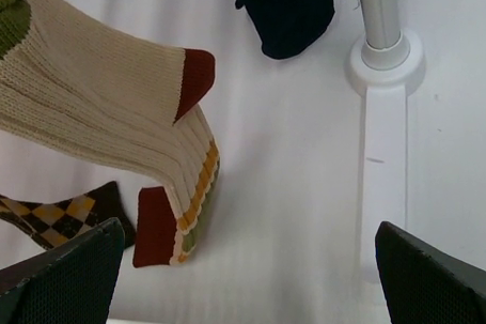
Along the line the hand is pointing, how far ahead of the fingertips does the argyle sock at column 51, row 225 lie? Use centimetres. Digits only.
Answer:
11.9
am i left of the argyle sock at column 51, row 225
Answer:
No.
